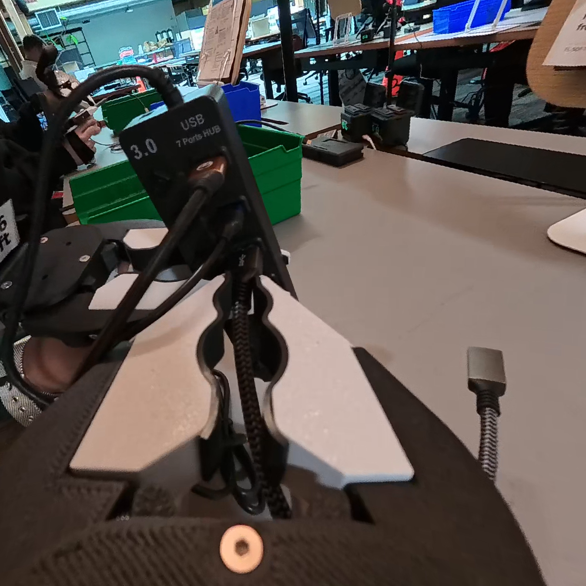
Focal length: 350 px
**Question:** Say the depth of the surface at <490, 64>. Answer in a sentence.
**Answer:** It's 1785 mm away.

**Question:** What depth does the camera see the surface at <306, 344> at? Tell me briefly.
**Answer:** 95 mm from the camera.

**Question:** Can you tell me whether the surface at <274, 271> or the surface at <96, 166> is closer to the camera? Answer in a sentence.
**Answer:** The surface at <274, 271> is closer.

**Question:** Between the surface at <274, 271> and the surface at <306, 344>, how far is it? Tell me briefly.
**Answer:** 83 mm

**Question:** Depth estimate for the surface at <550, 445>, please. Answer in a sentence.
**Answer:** The camera is 222 mm from the surface at <550, 445>.

